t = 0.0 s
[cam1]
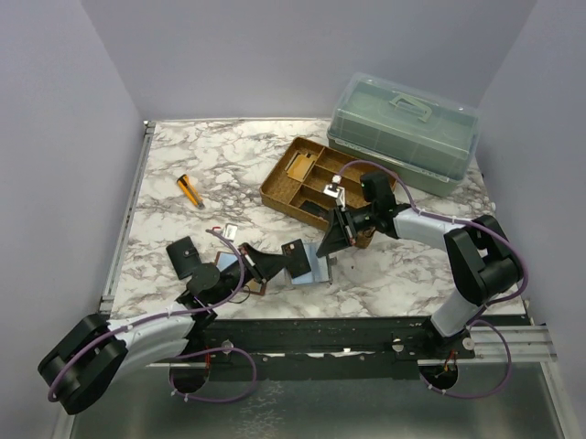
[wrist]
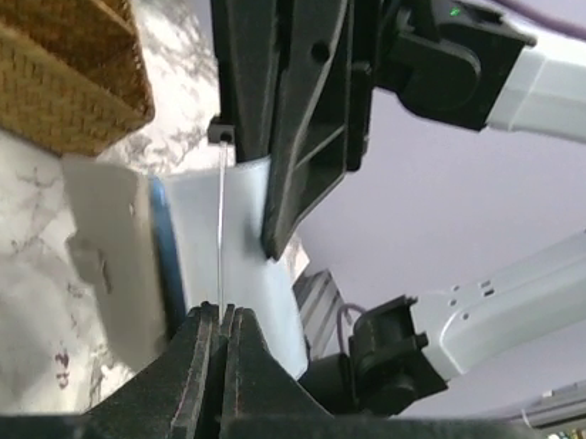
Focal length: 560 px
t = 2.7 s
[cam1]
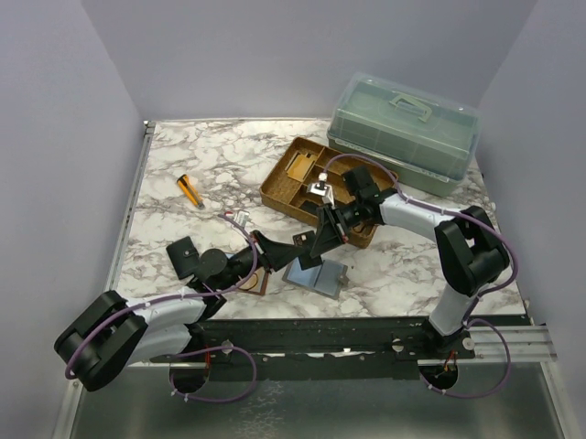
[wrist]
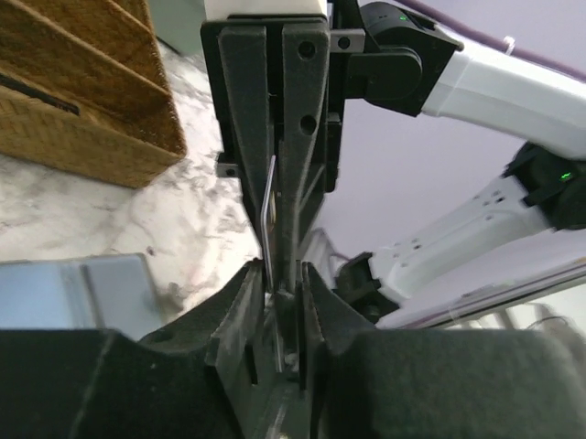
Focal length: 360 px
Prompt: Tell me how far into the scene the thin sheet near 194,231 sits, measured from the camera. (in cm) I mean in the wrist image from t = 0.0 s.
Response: 17.9 cm from the camera.

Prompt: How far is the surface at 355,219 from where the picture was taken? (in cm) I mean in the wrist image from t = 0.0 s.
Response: Roughly 79.7 cm from the viewpoint.

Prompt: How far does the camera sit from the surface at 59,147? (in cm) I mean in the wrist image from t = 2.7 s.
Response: 25.5 cm or so.

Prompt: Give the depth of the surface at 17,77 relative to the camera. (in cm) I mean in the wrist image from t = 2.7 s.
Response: Depth: 28.5 cm.

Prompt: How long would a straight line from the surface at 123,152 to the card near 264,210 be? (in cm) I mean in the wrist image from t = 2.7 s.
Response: The distance is about 18.7 cm.

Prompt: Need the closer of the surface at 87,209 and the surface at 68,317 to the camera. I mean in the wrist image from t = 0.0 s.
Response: The surface at 87,209 is nearer.

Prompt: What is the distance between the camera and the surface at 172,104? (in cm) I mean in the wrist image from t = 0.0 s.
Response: That's 56.8 cm.

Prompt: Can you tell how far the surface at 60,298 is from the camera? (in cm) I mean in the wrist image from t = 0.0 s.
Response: The camera is 30.8 cm from the surface at 60,298.

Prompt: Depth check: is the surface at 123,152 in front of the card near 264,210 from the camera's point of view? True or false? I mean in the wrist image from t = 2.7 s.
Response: False

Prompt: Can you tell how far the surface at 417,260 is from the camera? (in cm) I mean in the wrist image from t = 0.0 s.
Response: About 79.6 cm.

